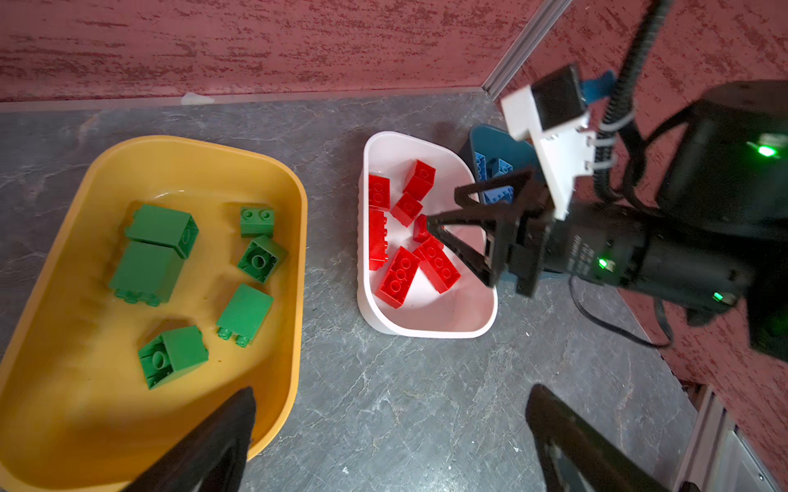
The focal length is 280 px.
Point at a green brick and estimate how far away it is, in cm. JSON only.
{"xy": [176, 352], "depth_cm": 21.7}
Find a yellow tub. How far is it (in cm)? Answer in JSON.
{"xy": [88, 427], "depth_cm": 20.1}
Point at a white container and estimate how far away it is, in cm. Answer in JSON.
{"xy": [455, 315], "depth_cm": 35.6}
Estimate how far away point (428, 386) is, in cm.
31.8
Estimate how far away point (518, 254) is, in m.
0.204
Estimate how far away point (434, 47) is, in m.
0.499
